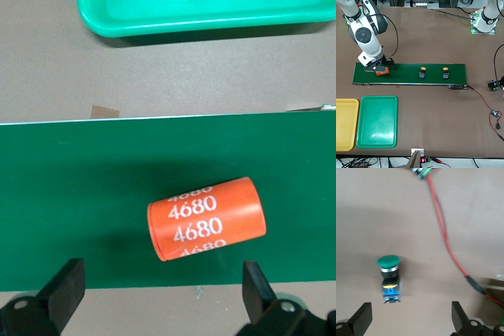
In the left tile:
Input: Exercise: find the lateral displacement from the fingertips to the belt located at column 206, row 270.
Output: right: 31 mm
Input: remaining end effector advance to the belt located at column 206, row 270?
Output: 65 mm
